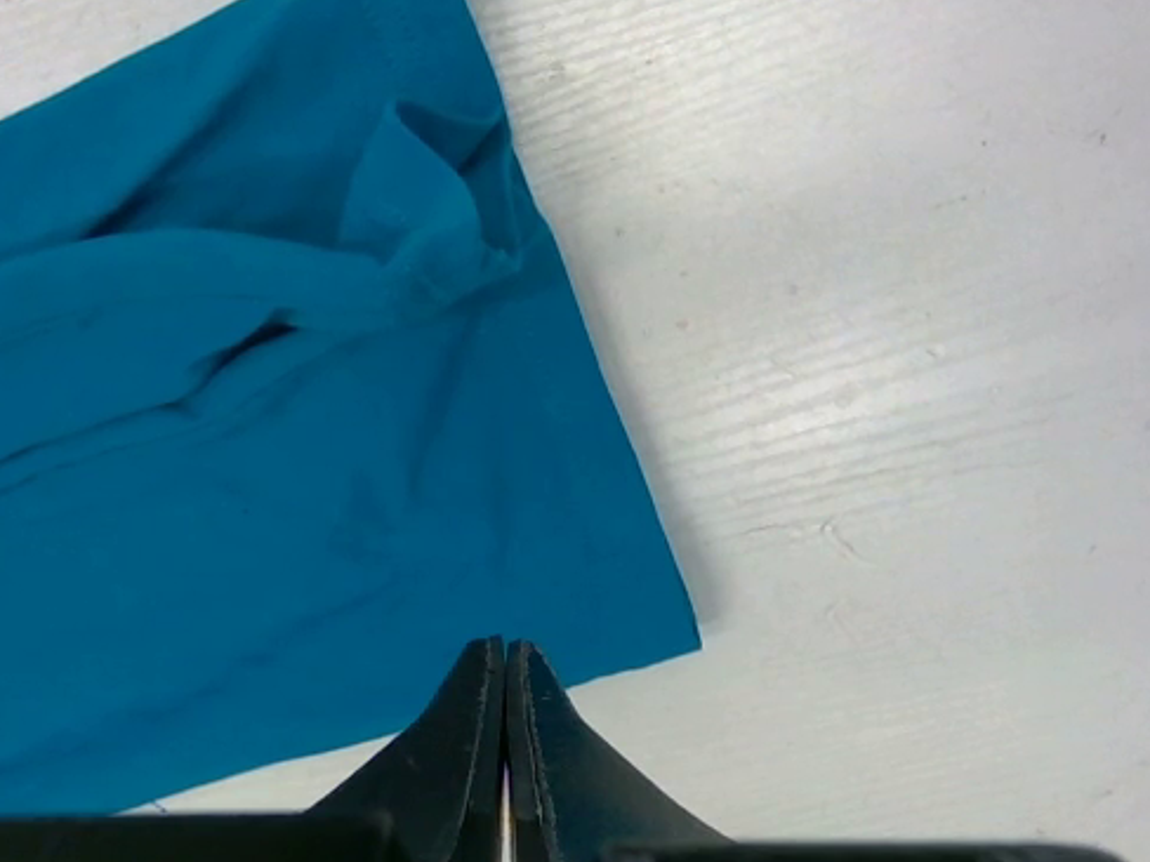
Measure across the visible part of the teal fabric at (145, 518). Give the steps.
Real size ~ 19.4 cm
Endpoints: (29, 110), (219, 776)
Apparent size = sqrt((219 - 29)**2 + (776 - 110)**2) = 693 px
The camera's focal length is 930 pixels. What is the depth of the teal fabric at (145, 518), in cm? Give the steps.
Depth = focal length * real size / apparent size = 930 * 19.4 / 693 = 26.0 cm
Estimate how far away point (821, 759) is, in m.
0.28
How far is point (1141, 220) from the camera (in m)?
0.22
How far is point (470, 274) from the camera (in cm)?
18.5
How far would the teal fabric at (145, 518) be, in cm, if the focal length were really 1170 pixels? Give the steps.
Depth = focal length * real size / apparent size = 1170 * 19.4 / 693 = 32.8 cm
